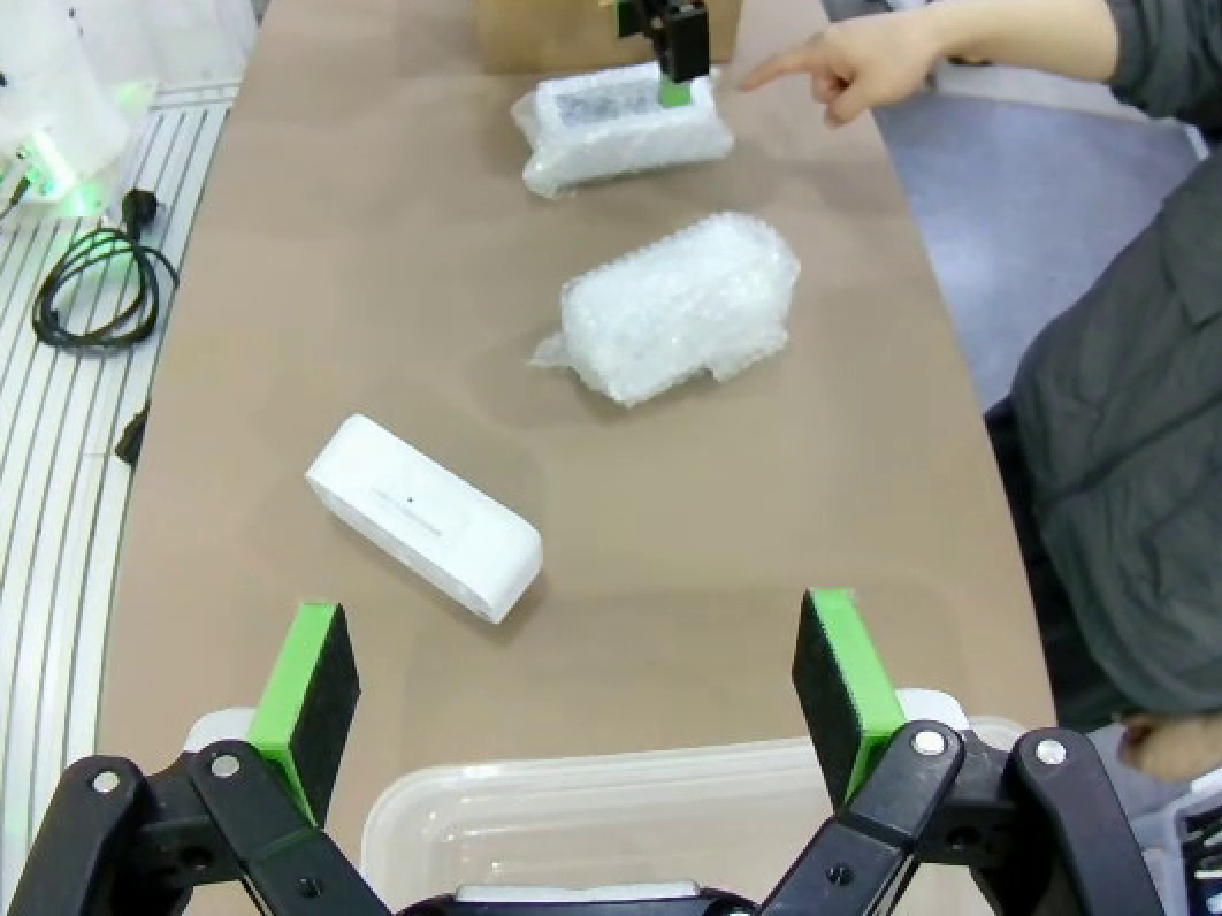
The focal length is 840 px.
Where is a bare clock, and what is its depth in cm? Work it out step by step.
Pixel: (426, 518)
Edge pixels: (324, 444), (528, 587)
Span in the image = √((528 − 324)² + (587 − 444)²) = 249 px
Real span ≈ 13.9 cm
Depth = focal length × real span ÷ span in the image = 840 × 13.9 ÷ 249 = 46.9 cm
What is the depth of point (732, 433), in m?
0.550
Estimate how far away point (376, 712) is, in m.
0.450
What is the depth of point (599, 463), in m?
0.538
